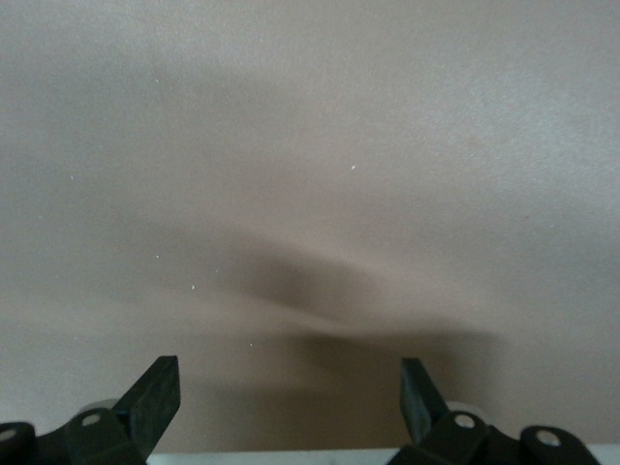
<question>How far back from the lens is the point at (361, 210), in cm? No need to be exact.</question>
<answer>Maybe 19 cm.</answer>
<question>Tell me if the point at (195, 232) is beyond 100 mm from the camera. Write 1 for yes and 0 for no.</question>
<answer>1</answer>
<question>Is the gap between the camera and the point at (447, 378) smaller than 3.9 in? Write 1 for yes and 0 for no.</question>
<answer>0</answer>
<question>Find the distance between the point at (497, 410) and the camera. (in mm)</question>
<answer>Around 223 mm.</answer>
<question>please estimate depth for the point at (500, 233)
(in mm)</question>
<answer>190 mm, roughly.</answer>
